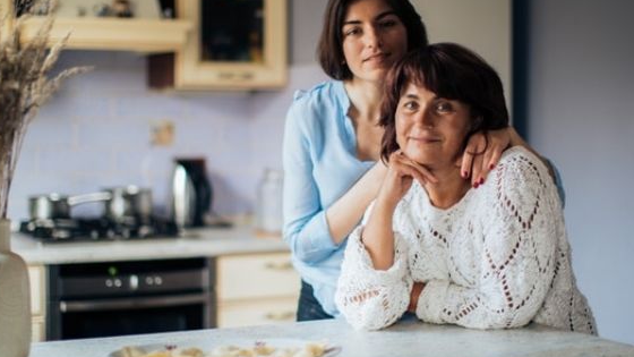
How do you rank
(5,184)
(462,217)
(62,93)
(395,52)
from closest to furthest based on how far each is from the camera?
(5,184) < (462,217) < (395,52) < (62,93)

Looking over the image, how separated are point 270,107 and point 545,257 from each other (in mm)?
2605

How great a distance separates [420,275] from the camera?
2223 mm

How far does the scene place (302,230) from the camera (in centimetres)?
268

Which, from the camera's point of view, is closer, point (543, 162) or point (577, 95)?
point (543, 162)

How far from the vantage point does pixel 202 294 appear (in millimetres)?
3936

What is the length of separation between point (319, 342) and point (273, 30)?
2.64 metres

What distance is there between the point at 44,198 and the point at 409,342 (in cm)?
263

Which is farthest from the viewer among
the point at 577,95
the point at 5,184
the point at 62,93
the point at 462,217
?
the point at 62,93

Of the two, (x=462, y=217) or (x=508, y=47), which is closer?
(x=462, y=217)

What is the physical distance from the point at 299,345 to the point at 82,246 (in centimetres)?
213

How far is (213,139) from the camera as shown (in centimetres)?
471

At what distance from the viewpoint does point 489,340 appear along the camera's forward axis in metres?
2.03

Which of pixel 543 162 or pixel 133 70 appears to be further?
pixel 133 70

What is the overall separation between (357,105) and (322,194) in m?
0.24

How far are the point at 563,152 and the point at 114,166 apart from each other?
185 cm

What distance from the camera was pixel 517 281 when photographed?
2056 mm

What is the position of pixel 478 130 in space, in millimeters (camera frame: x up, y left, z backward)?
(97, -330, -2216)

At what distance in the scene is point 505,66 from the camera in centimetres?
398

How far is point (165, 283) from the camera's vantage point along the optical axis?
389cm

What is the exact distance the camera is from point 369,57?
262 cm

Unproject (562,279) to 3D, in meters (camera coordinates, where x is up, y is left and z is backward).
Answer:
(-0.20, -0.48, -2.14)

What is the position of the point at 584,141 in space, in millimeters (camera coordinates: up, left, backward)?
(128, -914, -3696)
